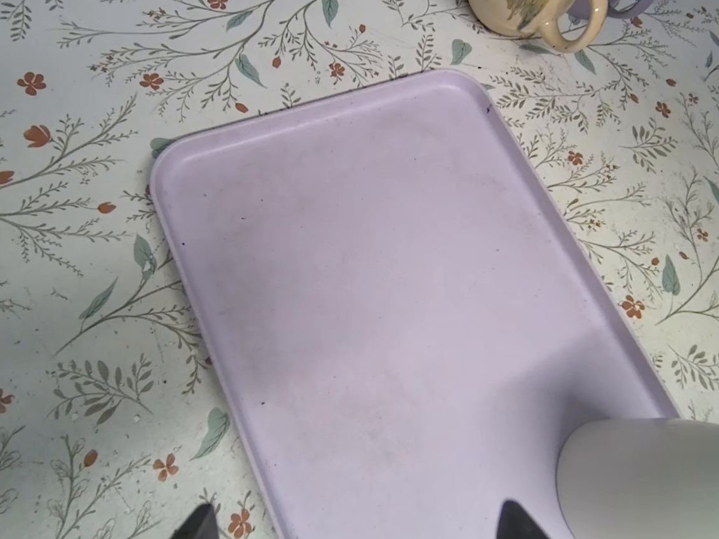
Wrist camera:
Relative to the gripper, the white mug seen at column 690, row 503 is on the right.
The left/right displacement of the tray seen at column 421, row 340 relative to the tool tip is 0.05 m to the right.
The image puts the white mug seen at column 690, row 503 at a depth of 0.20 m.
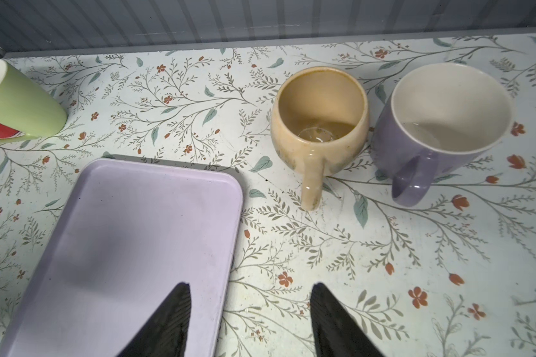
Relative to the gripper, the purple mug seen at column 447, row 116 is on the right.
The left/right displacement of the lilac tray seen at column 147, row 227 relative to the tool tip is 0.14 m to the left.
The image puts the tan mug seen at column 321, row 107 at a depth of 0.26 m.
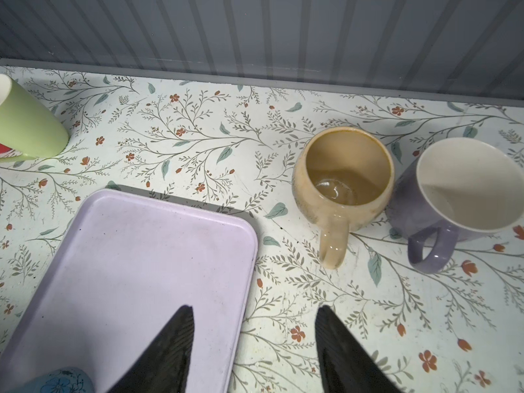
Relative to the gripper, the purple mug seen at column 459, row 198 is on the right.
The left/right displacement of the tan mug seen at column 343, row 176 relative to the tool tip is 0.12 m to the right.
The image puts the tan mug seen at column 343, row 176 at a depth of 0.28 m.
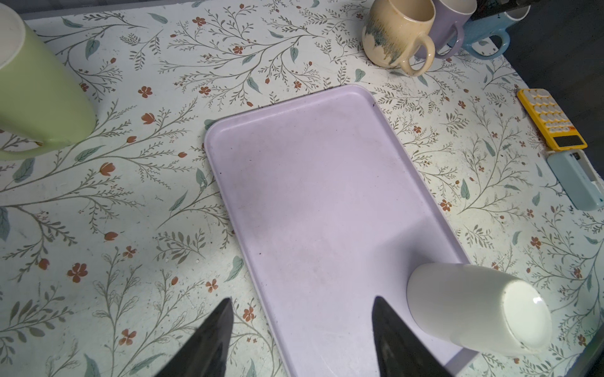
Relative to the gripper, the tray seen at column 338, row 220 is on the right.
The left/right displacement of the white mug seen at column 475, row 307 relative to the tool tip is 0.16 m to the right.
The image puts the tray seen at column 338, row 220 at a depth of 0.28 m.
